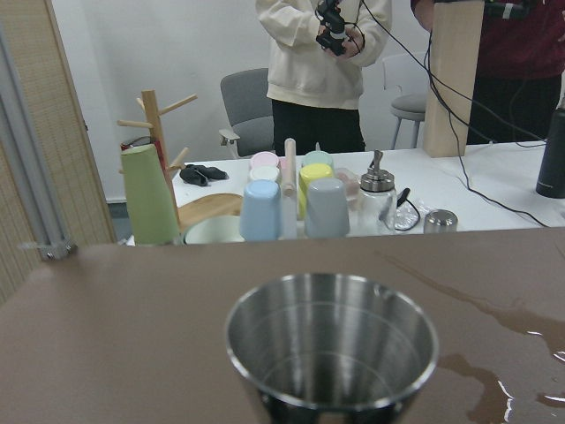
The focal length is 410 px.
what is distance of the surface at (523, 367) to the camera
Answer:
364 millimetres
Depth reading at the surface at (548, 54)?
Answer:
1292 millimetres
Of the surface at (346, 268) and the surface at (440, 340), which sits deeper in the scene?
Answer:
The surface at (346, 268)
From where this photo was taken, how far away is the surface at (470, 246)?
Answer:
543 millimetres
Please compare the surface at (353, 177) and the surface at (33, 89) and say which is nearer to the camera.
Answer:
The surface at (353, 177)
